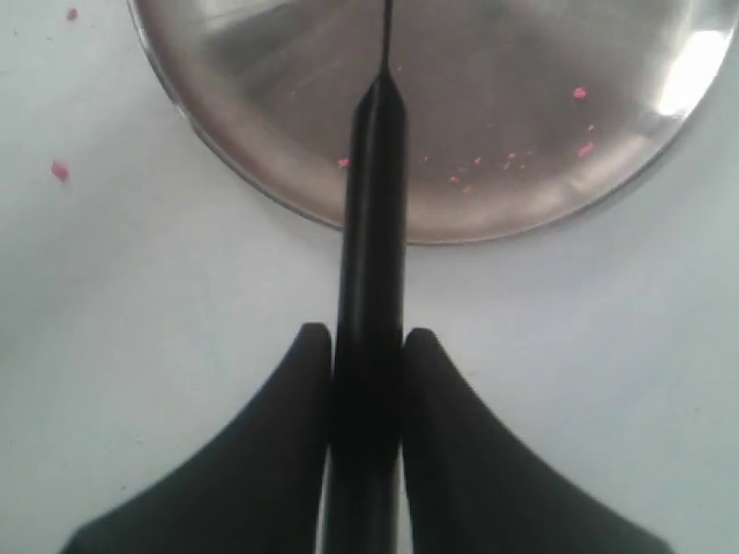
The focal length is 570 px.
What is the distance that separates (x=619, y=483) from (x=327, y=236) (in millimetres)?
184

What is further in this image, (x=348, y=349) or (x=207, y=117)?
(x=207, y=117)

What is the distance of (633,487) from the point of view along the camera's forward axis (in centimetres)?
27.6

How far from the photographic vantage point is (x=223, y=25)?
0.270 metres

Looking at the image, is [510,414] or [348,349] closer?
[348,349]

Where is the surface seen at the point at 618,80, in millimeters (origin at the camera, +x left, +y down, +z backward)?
(-117, -80, -268)

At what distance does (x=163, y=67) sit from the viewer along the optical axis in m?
0.267

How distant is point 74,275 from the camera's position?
11.01 inches

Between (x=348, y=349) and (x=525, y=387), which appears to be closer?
(x=348, y=349)

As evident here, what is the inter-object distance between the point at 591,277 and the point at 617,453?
0.085 m

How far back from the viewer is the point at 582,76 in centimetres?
26.9

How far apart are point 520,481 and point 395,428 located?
0.146 ft

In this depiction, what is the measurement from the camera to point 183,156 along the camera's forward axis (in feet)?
0.911

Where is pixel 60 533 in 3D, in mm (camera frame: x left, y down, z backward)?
(151, 139, -282)

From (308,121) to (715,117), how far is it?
0.194 meters

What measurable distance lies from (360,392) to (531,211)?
0.590ft

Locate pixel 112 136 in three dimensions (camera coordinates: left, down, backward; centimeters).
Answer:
(12.4, -5.5, -27.8)

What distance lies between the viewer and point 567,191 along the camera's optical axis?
0.269m

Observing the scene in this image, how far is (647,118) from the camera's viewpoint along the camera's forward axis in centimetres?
26.8

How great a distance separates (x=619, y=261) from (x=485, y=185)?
2.97 inches

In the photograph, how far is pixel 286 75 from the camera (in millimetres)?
270
